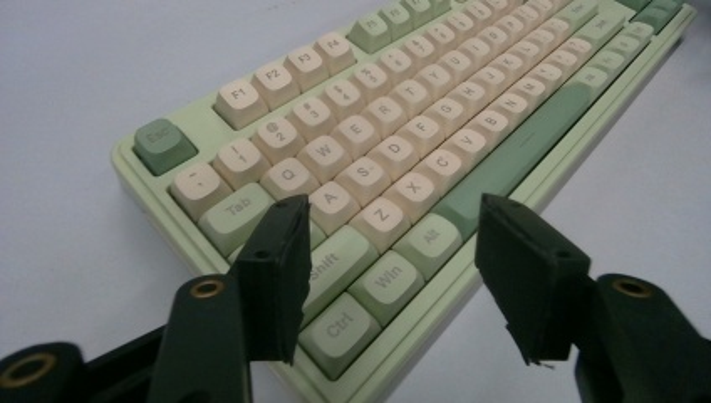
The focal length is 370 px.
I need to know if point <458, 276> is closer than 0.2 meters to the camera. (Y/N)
Y.
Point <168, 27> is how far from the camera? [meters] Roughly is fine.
Roughly 0.25 meters.
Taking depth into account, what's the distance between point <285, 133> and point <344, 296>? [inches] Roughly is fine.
Roughly 3 inches.
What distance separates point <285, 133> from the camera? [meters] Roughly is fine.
Roughly 0.15 meters.
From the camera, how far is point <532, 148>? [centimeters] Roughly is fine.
Roughly 17 centimeters.
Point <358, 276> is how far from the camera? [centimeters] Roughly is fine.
Roughly 13 centimeters.
